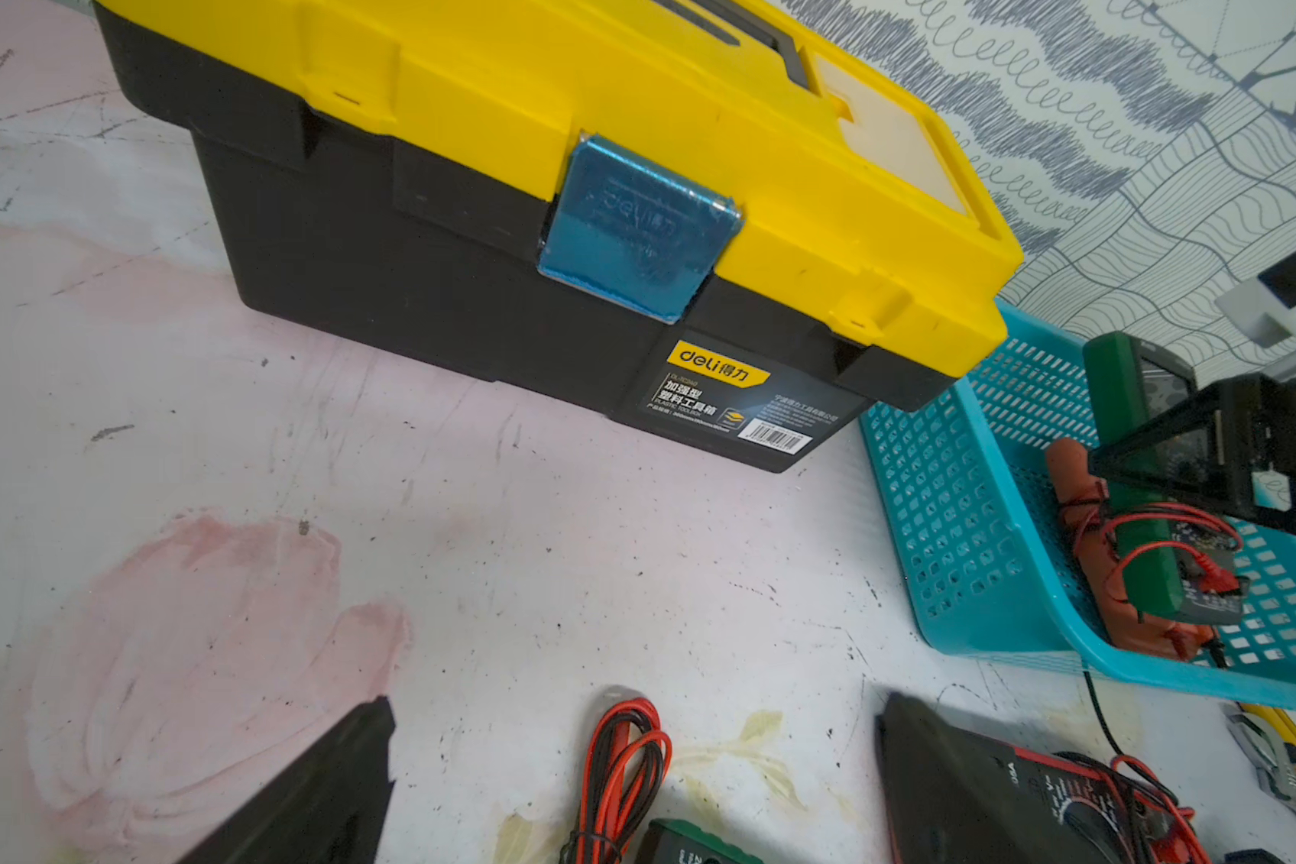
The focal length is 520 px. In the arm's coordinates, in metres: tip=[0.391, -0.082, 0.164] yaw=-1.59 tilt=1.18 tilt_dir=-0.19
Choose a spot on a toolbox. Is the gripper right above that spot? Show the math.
Toolbox: at (550, 114)
Spot straight below the gripper: (500, 812)
Offset right in the image ≈ -0.040 m (as if seen from straight overhead; perspective puts the point's pixel right of the landing spot)
Offset up in the image ≈ 0.164 m
Image right, in the arm's axes = (cos(yaw), sin(yaw)) = (cos(-1.59), sin(-1.59)) = (-0.019, -1.000)
Image up, in the arm's axes = (-sin(yaw), cos(yaw)) = (1.000, -0.019)
Move = offset right × image right + offset up × image up = -0.040 × (-0.019, -1.000) + 0.164 × (1.000, -0.019) = (0.165, 0.037) m
Target = tip + move = (0.391, -0.082) + (0.165, 0.037) = (0.556, -0.045) m
Distance to move = √(0.165² + 0.037²) = 0.169 m
Lined up (within 0.02 m)? 0.169 ≥ 0.02, so no
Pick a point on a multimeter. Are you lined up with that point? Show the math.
Multimeter: at (1154, 561)
Spot straight below the gripper: (500, 812)
Offset right in the image ≈ 0.371 m
Offset up in the image ≈ 0.125 m
Image right, in the arm's axes = (cos(yaw), sin(yaw)) = (cos(-1.59), sin(-1.59)) = (-0.019, -1.000)
Image up, in the arm's axes = (-sin(yaw), cos(yaw)) = (1.000, -0.019)
Move = offset right × image right + offset up × image up = 0.371 × (-0.019, -1.000) + 0.125 × (1.000, -0.019) = (0.118, -0.373) m
Target = tip + move = (0.391, -0.082) + (0.118, -0.373) = (0.509, -0.455) m
Distance to move = √(0.118² + (-0.373)²) = 0.391 m
Lined up (within 0.02 m)? 0.391 ≥ 0.02, so no
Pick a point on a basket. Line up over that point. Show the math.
Basket: at (947, 511)
Spot straight below the gripper: (500, 812)
Offset right in the image ≈ 0.237 m
Offset up in the image ≈ 0.145 m
Image right, in the arm's axes = (cos(yaw), sin(yaw)) = (cos(-1.59), sin(-1.59)) = (-0.019, -1.000)
Image up, in the arm's axes = (-sin(yaw), cos(yaw)) = (1.000, -0.019)
Move = offset right × image right + offset up × image up = 0.237 × (-0.019, -1.000) + 0.145 × (1.000, -0.019) = (0.140, -0.240) m
Target = tip + move = (0.391, -0.082) + (0.140, -0.240) = (0.531, -0.322) m
Distance to move = √(0.140² + (-0.240)²) = 0.278 m
Already lined up (within 0.02 m)? 0.278 ≥ 0.02, so no
